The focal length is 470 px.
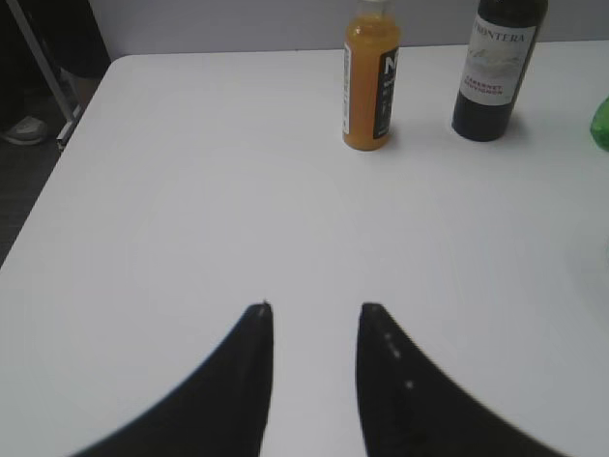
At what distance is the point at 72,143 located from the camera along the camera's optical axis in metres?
0.510

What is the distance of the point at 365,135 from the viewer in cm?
49.2

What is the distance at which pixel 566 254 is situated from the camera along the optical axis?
40.9 centimetres

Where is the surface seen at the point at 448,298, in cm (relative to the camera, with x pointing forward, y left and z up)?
(38.1, -11.4, -5.5)

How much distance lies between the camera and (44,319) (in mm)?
367

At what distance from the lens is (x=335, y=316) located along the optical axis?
1.213 feet

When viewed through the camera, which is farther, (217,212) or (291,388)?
(217,212)

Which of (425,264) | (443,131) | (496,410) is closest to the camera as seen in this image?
(496,410)

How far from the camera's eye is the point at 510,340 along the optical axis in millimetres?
356

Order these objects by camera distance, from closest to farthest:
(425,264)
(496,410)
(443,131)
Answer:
(496,410) → (425,264) → (443,131)

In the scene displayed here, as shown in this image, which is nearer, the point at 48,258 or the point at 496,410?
the point at 496,410

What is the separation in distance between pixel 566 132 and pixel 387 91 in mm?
221

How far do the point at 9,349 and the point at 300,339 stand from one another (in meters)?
0.211

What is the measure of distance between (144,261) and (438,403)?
36.4 cm

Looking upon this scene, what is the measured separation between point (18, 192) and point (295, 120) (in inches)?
55.85

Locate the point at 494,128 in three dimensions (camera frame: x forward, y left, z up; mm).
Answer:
(495, -198, 105)

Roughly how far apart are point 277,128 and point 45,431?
35.3cm

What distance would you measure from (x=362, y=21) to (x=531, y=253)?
25.1 cm

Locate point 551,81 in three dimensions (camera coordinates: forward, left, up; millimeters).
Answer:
(594, -309, 184)

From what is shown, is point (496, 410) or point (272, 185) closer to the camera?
point (496, 410)

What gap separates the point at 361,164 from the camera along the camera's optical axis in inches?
19.24

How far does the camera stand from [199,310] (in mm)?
372

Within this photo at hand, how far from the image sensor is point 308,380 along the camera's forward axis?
1.101 ft
